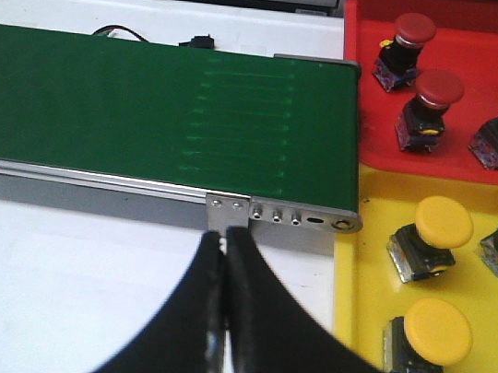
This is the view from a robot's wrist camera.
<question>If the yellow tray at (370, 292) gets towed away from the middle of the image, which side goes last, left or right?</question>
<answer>Left.</answer>
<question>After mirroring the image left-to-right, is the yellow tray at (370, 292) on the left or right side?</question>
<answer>Left.</answer>
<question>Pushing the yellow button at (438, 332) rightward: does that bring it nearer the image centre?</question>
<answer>No.</answer>
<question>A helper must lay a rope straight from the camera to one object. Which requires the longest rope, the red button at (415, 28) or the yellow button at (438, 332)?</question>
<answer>The red button.</answer>
